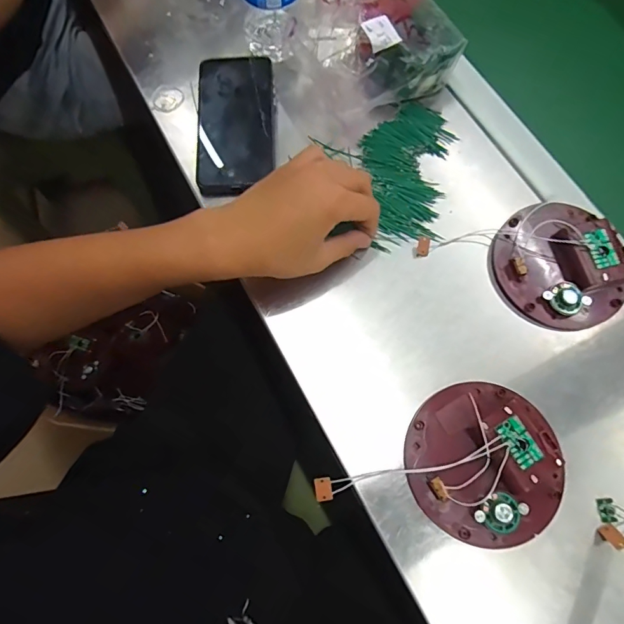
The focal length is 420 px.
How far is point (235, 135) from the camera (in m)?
0.43
